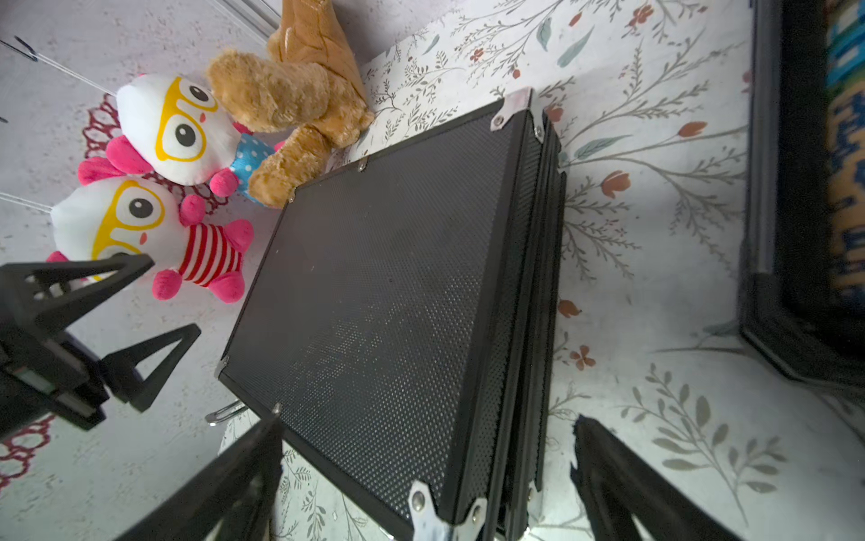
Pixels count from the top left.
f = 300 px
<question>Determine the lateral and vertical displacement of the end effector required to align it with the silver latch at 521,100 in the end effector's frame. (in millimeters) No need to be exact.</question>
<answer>right 49 millimetres, then up 89 millimetres</answer>
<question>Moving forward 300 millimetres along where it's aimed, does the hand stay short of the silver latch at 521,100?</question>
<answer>no</answer>
